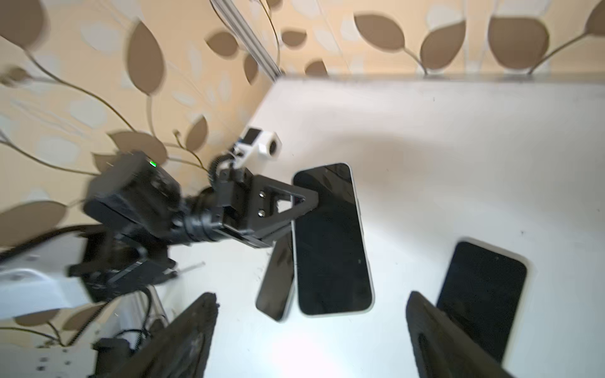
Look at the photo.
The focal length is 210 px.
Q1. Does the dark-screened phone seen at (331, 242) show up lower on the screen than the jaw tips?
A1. no

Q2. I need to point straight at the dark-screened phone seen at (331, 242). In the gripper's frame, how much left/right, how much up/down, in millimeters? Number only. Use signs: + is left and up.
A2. [-24, -61]

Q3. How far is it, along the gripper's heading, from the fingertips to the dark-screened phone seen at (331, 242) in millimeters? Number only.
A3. 109

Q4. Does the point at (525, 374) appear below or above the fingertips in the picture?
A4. below

